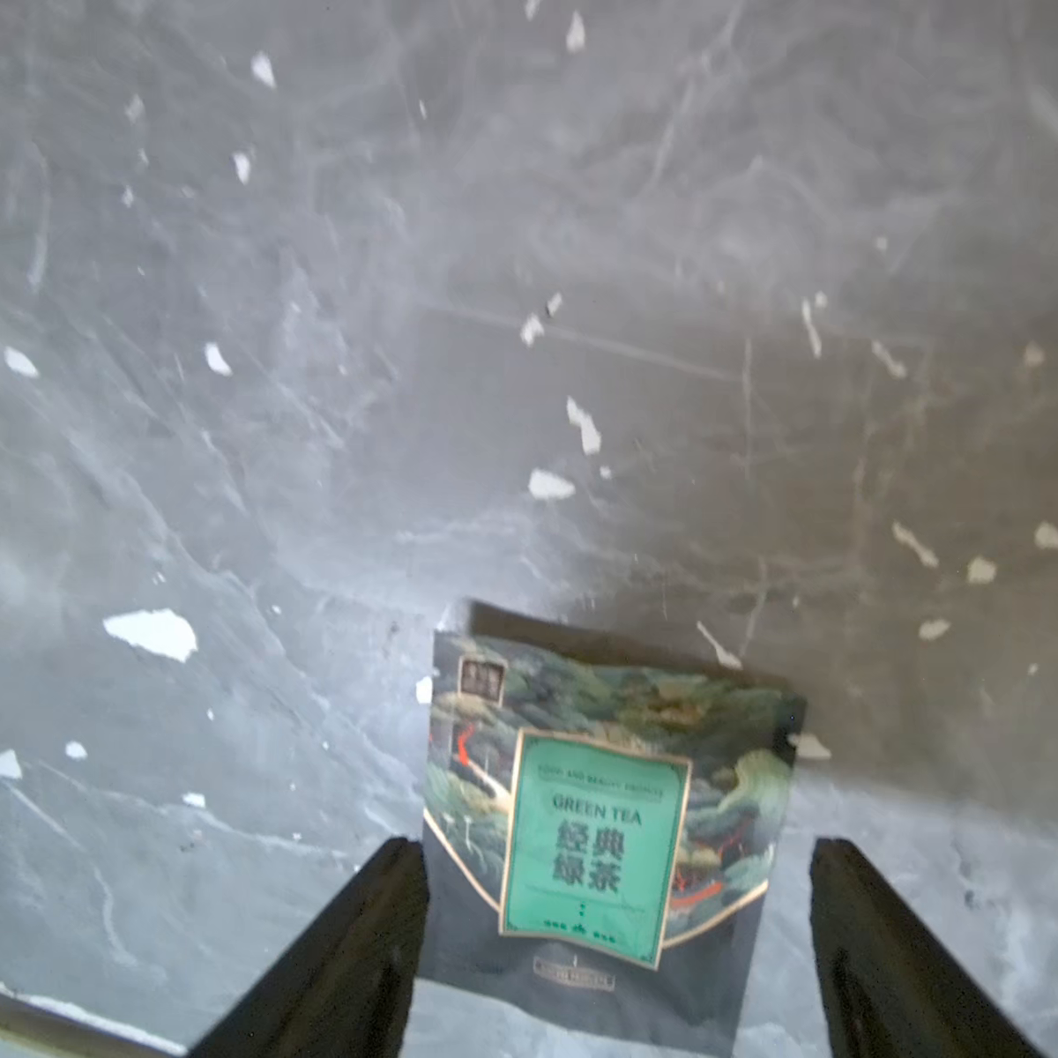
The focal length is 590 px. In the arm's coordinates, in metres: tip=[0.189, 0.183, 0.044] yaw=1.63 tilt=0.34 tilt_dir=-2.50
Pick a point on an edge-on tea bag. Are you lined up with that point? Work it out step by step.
Edge-on tea bag: at (603, 777)
Going straight down, the gripper lands at: (640, 757)
Offset right in the picture ~ -0.008 m
Offset up in the picture ~ -0.005 m
Picture right, in the arm's axes = (cos(yaw), sin(yaw)) = (cos(1.63), sin(1.63)) = (-0.059, 0.998)
Picture up, in the arm's axes = (-sin(yaw), cos(yaw)) = (-0.998, -0.059)
Move = offset right * picture right + offset up * picture up = -0.008 * (-0.059, 0.998) + (-0.005) * (-0.998, -0.059) = (0.005, -0.008) m
Goal = tip + move = (0.189, 0.183) + (0.005, -0.008) = (0.194, 0.175) m
Length of the move = sqrt(0.005**2 + (-0.008)**2) = 0.009 m
Lined up (within 0.02 m)? 0.009 < 0.02, so yes
